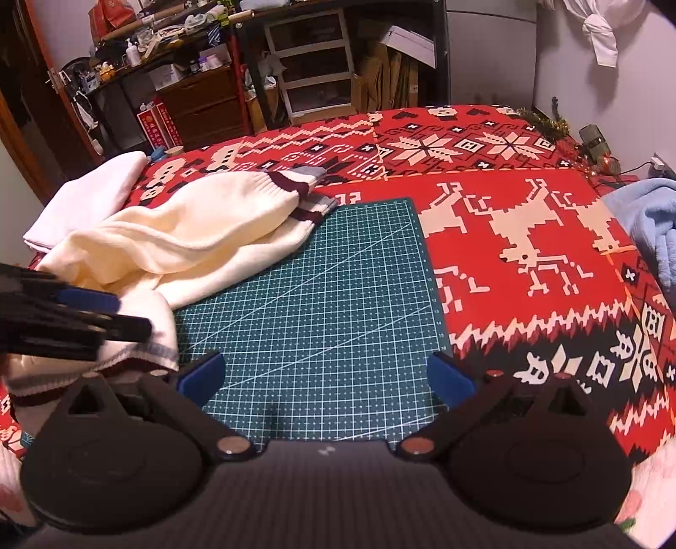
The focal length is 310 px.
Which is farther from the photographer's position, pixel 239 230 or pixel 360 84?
pixel 360 84

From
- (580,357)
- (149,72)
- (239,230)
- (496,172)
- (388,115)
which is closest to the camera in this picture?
(580,357)

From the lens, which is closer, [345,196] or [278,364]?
[278,364]

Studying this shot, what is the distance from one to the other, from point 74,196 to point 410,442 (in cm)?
69.5

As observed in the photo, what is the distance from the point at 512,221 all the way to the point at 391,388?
0.685 feet

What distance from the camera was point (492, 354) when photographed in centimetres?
19.9

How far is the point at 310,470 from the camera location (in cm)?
5.1

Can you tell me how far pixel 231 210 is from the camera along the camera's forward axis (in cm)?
29.8

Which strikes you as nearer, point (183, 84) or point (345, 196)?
point (345, 196)

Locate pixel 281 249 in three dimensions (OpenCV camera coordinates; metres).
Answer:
(-0.044, -0.028, 0.288)

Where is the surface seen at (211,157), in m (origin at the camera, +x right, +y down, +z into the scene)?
(-0.202, -0.209, 0.488)

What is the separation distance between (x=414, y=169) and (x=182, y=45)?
5.665 ft

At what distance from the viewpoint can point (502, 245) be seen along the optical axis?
0.258 meters

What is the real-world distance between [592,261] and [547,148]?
22.2 cm

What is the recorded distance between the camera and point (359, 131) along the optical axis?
1.460ft

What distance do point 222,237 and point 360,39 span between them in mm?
1761

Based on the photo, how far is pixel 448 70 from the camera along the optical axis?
4.039 ft

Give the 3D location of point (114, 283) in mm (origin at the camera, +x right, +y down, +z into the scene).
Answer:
(-227, 4, 278)

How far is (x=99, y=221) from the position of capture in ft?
1.309

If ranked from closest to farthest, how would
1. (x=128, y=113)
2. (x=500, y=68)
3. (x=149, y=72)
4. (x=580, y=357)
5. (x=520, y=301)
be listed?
(x=580, y=357) → (x=520, y=301) → (x=500, y=68) → (x=149, y=72) → (x=128, y=113)

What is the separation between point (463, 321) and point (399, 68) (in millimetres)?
1573

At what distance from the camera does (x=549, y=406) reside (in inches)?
2.56

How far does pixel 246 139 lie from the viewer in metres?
0.508
